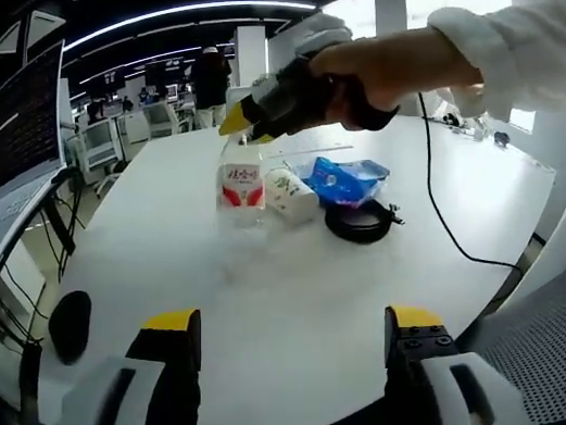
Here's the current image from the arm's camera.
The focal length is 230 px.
Q: how far away is the surface at (477, 194) from the surface at (114, 324)
(in inches) Return JSON.
A: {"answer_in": 28.7}
Q: Give me the range from the camera to the surface at (477, 194). (in inches) Return JSON.
A: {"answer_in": 16.1}
Q: Which of the surface at (235, 84) and the surface at (355, 279) is at the greater distance from the camera? Return JSON.
A: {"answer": "surface at (235, 84)"}
Q: Give me the depth of the surface at (114, 324). (in inches) Return JSON.
A: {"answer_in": 7.5}
Q: From the surface at (454, 280), how far is the surface at (235, 84)? (in inches) Return JSON.
A: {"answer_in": 243.9}
Q: the depth at the surface at (226, 149)? (in inches) Return JSON.
A: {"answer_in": 10.4}
